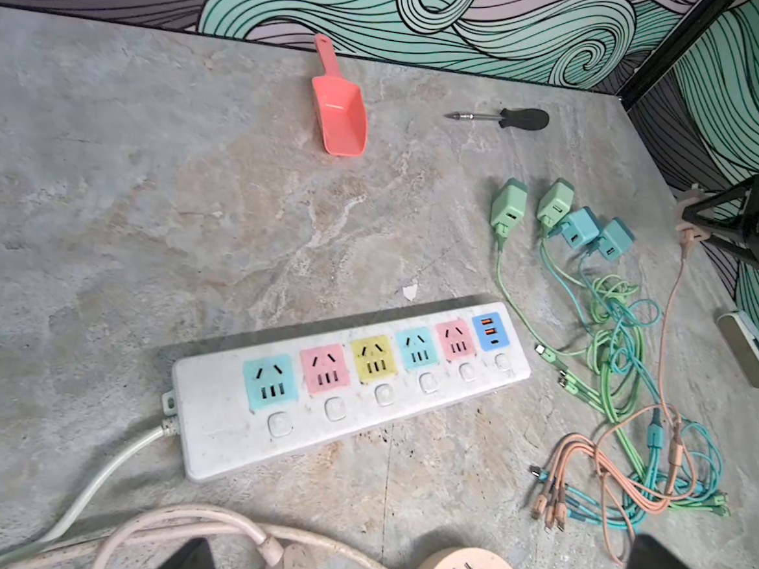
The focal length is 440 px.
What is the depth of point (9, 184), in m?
0.331
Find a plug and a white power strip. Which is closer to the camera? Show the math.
Plug: pixel (510, 200), depth ≈ 50.3 cm
White power strip: pixel (268, 400), depth ≈ 31.5 cm
Depths: 31.5 < 50.3
Closer to the camera: white power strip
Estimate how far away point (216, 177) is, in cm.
40.4
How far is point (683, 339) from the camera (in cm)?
59.6
